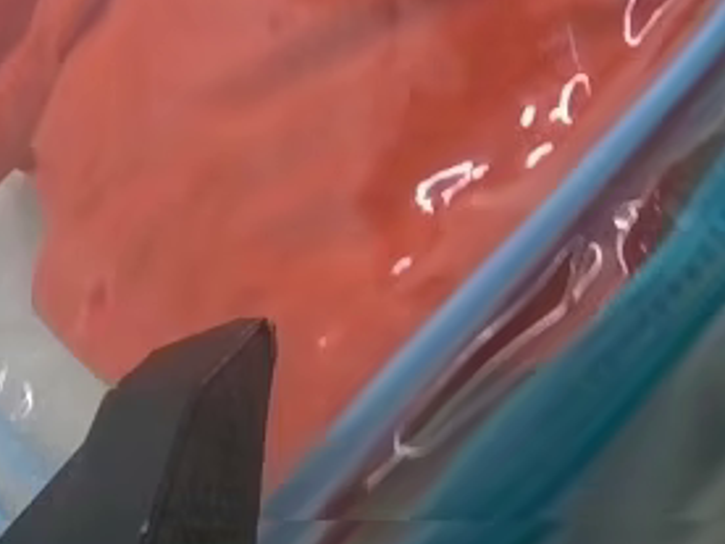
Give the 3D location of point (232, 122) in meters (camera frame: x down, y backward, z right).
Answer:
(-0.022, -0.152, -0.019)

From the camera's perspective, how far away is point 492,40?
13.1cm

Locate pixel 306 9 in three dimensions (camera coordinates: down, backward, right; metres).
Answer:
(-0.037, -0.146, -0.008)

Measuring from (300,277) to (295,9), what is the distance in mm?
41

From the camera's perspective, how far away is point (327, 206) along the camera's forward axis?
0.13 meters

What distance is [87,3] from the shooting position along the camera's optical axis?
0.19 meters

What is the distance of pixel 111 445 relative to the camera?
74 mm

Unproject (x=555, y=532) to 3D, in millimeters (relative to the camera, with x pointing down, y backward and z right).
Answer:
(34, -135, 25)

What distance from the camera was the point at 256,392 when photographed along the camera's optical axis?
0.299 feet

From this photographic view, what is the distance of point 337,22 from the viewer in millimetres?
142

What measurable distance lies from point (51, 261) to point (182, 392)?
104 millimetres

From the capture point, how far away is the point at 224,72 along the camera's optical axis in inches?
6.06

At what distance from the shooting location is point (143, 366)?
0.282ft

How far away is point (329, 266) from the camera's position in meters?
0.13
